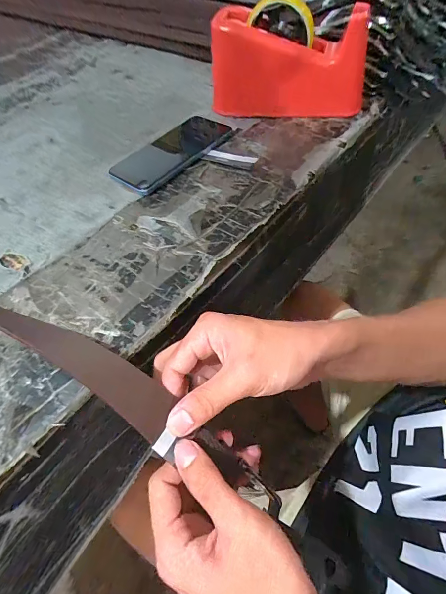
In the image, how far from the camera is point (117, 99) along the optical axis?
1.680 feet

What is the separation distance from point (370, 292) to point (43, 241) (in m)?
1.17

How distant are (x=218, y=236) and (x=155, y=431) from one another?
0.629 feet

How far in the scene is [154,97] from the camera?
0.52 meters

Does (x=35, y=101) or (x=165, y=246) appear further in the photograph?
(x=35, y=101)

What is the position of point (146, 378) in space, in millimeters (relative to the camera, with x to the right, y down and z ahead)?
(-57, 61, 241)

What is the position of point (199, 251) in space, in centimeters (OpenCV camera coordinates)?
(-2.4, -4.5, 31.7)

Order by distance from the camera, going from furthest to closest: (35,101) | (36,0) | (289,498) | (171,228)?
(36,0) → (35,101) → (289,498) → (171,228)

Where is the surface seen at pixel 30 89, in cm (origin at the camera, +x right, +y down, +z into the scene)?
(-32.9, -35.5, 55.0)

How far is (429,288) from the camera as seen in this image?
1.20m

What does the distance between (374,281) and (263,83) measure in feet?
3.18

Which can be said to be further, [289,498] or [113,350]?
[289,498]

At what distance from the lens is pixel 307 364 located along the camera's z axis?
23.6cm

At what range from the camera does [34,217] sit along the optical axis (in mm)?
371

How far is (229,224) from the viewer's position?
339 mm

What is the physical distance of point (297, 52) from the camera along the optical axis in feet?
1.28

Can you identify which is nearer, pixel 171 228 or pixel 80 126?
pixel 171 228

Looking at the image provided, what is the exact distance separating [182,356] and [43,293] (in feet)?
0.53

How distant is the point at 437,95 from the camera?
0.48 m

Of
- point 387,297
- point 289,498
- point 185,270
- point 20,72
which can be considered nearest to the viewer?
point 185,270

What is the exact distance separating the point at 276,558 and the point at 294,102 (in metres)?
0.51

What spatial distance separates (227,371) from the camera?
8.81 inches

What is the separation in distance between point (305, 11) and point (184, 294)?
365 millimetres
